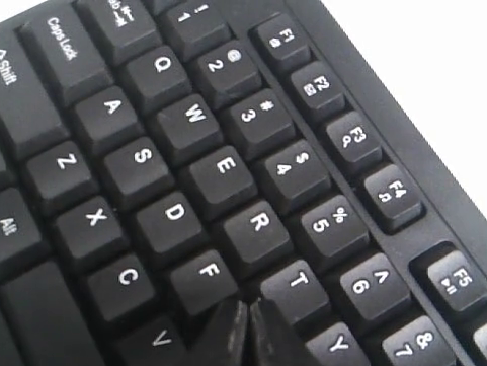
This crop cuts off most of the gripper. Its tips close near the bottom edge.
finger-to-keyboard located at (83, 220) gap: 6 centimeters
